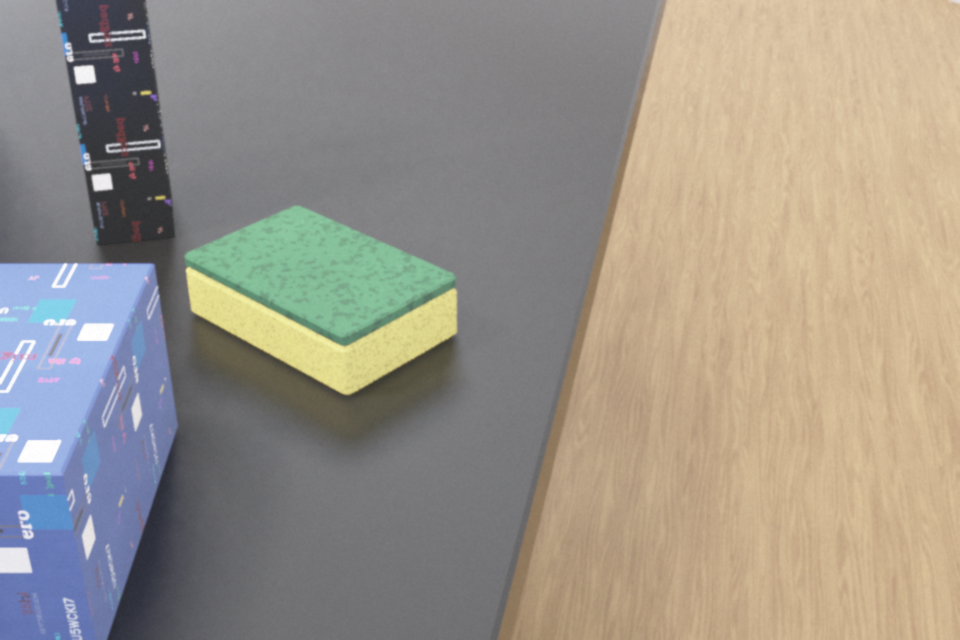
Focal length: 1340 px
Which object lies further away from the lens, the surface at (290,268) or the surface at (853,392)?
surface at (853,392)
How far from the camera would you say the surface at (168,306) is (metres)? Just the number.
0.601
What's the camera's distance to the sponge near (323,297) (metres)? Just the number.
0.548
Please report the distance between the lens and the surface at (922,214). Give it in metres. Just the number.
2.110
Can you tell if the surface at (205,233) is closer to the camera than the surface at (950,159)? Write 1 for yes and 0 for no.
1
